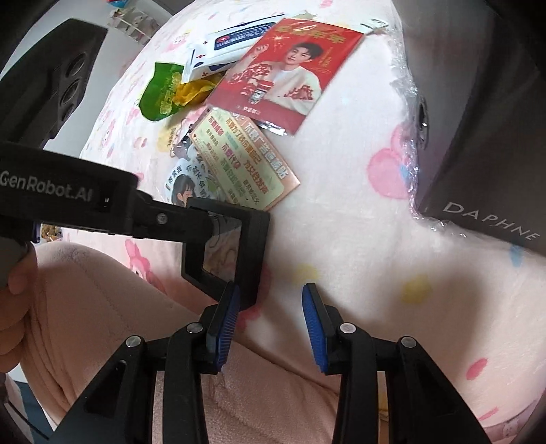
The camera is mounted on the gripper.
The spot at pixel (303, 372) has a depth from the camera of 0.111 metres.
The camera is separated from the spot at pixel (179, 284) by 0.160 metres.
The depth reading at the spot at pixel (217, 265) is 0.137 metres.
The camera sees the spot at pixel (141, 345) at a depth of 0.062 metres.
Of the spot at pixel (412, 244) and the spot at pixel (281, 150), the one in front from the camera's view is the spot at pixel (412, 244).
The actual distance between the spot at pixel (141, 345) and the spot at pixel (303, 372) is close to 0.095 metres.
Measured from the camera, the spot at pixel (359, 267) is 0.103 metres away.
